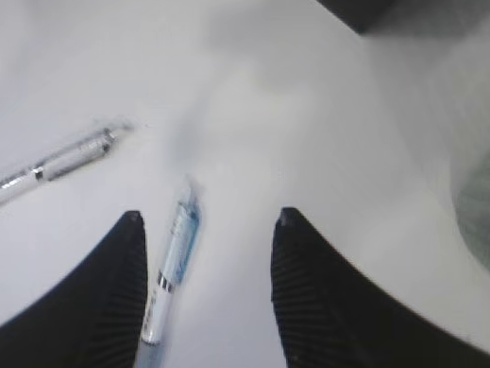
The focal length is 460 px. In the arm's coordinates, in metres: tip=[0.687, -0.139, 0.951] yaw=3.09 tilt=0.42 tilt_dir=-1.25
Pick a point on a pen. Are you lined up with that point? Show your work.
Pen: at (185, 225)
Going straight down, the gripper lands at: (244, 156)
Gap right in the image ~ -0.034 m
Gap up in the image ~ -0.040 m
Image right, in the arm's axes = (cos(yaw), sin(yaw)) = (cos(3.09), sin(3.09)) = (-0.999, 0.052)
Image up, in the arm's axes = (-sin(yaw), cos(yaw)) = (-0.052, -0.999)
Move = gap right * image right + gap up * image up = -0.034 * (-0.999, 0.052) + (-0.040) * (-0.052, -0.999) = (0.036, 0.038) m
Target = tip + move = (0.687, -0.139) + (0.036, 0.038) = (0.723, -0.101) m
Distance to move = sqrt(0.036**2 + 0.038**2) = 0.052 m
Lined up (within 0.02 m)? 0.052 >= 0.02, so no
